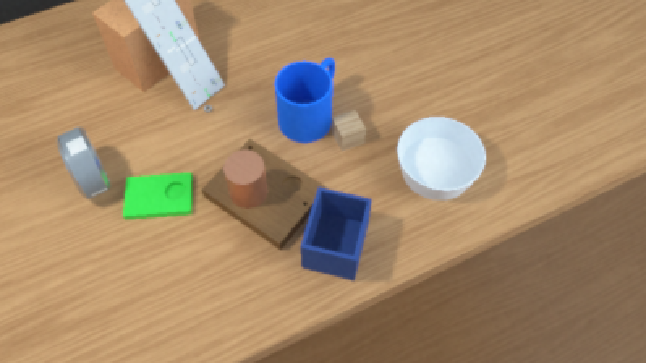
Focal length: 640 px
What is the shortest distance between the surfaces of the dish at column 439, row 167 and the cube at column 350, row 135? 4.6 centimeters
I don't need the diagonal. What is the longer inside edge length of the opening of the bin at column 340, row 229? 6.8 centimeters
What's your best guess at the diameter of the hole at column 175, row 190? 2.6 centimeters
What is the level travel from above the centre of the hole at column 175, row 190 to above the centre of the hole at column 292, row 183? 14.5 centimeters
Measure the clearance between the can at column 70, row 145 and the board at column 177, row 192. 1.7 centimeters
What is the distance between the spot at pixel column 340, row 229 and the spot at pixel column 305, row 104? 15.5 centimeters
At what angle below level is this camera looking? 60°
